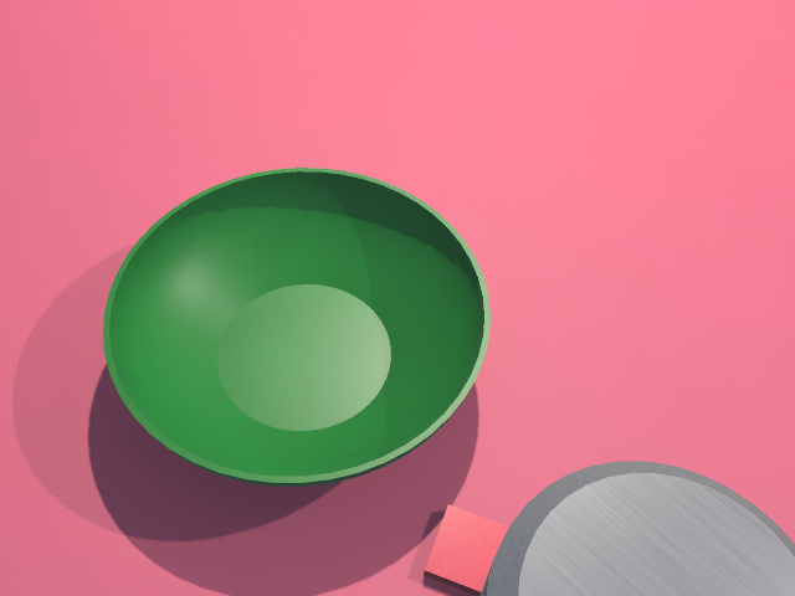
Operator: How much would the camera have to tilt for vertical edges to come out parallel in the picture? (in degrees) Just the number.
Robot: 54
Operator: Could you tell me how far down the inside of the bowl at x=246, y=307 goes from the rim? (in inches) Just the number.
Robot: 1.2
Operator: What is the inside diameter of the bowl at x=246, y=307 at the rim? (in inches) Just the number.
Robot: 4.8
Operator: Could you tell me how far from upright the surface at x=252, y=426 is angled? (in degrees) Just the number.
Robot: 62
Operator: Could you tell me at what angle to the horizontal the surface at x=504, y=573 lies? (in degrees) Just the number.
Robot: 45
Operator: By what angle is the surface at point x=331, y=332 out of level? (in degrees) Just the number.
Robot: 0
